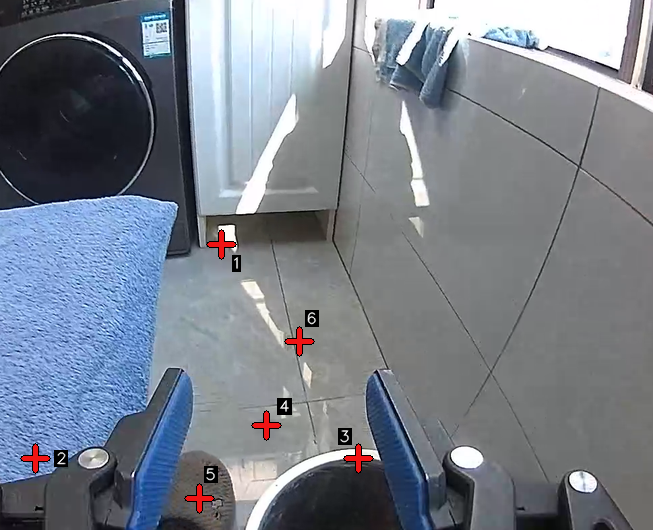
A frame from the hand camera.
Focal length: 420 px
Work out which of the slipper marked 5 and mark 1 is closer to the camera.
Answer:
slipper marked 5
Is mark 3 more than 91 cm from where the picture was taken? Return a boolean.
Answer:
false
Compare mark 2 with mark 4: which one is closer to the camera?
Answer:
mark 2
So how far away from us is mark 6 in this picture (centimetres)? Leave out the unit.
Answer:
95
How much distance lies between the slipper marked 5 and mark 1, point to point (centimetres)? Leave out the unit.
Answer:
81
